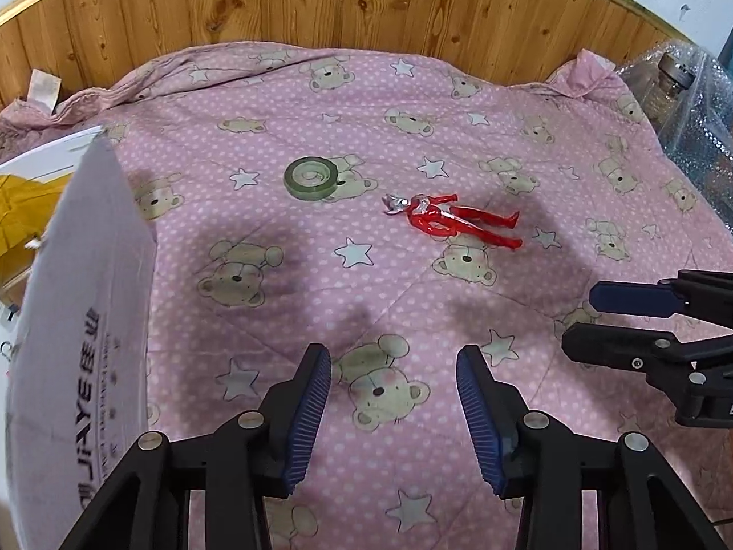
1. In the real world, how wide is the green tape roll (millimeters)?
48 mm.
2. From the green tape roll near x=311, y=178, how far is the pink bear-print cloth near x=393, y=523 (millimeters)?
275 mm.
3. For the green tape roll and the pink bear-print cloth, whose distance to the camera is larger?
The green tape roll.
